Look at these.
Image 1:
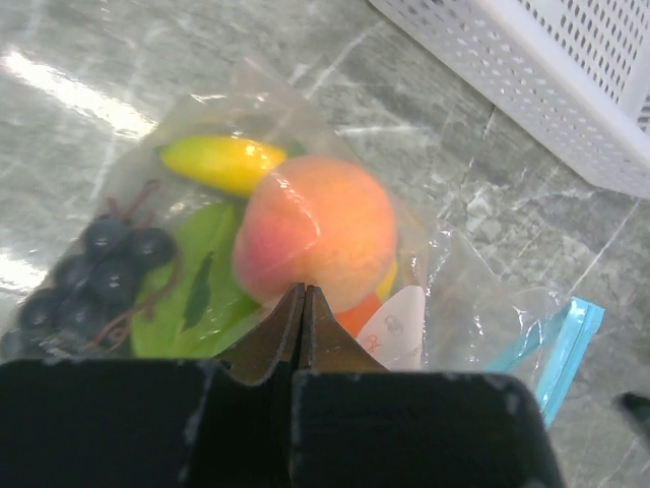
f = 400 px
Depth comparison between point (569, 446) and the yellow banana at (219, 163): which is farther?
Point (569, 446)
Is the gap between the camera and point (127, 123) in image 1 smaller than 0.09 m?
No
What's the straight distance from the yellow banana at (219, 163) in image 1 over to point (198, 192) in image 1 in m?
0.027 m
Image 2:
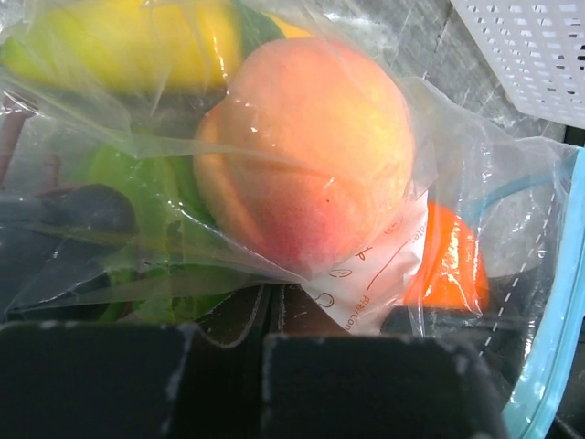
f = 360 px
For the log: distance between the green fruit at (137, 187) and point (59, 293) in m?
0.042 m
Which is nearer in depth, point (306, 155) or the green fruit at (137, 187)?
Point (306, 155)
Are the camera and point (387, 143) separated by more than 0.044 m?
Yes
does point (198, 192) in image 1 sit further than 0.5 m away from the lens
No
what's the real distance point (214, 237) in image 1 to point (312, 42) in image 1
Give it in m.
0.135 m
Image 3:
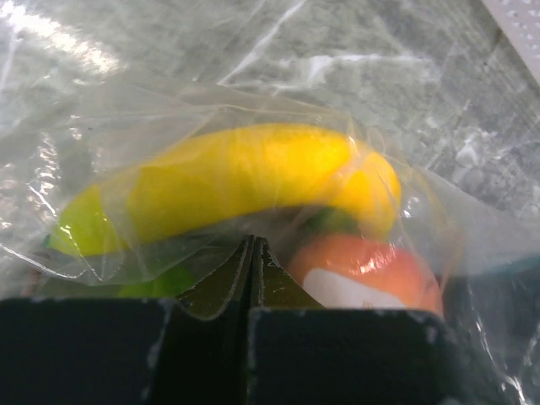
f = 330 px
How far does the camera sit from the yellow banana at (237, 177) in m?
0.138 m
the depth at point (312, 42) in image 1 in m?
0.241 m
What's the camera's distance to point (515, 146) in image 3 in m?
0.254 m
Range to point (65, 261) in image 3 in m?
0.126 m
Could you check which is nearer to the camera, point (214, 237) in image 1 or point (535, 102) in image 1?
Point (214, 237) in image 1
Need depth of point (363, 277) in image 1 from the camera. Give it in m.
0.169 m
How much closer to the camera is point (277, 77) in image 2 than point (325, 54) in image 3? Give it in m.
0.061 m
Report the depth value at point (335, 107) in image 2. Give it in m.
0.099 m
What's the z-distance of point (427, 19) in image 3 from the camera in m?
0.184 m
